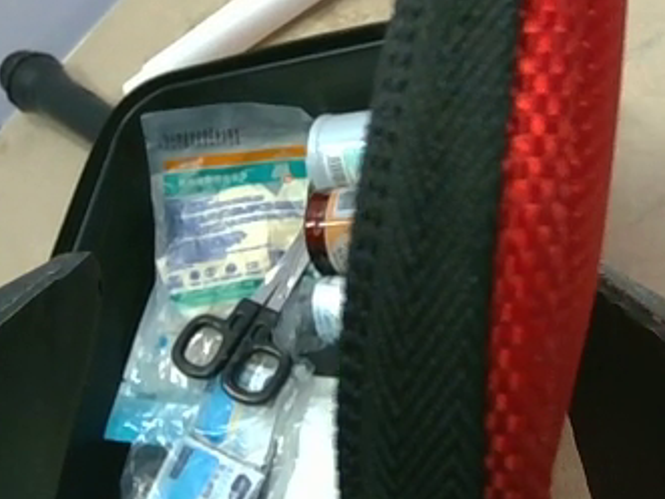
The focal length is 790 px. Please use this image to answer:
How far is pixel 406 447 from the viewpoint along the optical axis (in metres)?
0.085

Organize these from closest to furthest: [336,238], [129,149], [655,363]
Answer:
[655,363], [336,238], [129,149]

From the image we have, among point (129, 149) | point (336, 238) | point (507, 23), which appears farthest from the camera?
point (129, 149)

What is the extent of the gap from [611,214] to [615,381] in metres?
0.270

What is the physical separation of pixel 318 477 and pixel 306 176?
0.539 ft

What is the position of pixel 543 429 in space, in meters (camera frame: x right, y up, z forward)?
(0.022, -0.019, 0.085)

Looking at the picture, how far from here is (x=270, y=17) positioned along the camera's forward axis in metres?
0.520

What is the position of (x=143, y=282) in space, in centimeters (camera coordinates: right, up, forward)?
(-10.3, -1.7, 43.3)

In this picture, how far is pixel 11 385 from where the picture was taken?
11.1 centimetres

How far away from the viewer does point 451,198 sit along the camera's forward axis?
0.263ft

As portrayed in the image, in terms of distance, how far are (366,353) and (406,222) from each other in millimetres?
15

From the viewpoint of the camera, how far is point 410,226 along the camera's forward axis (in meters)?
0.082

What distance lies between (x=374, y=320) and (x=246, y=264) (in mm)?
331

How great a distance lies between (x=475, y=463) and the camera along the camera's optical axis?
0.084 m

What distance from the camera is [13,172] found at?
0.602 metres

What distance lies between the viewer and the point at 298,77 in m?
0.404

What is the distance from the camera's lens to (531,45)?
0.256 ft

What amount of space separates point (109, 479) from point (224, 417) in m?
0.066

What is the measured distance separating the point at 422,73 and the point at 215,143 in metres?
0.365

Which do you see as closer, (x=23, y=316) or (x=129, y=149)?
(x=23, y=316)

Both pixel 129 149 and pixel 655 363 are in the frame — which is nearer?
pixel 655 363

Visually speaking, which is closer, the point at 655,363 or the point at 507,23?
the point at 507,23

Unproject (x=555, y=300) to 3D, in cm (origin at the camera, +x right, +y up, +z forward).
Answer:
(2.3, -0.5, 8.2)
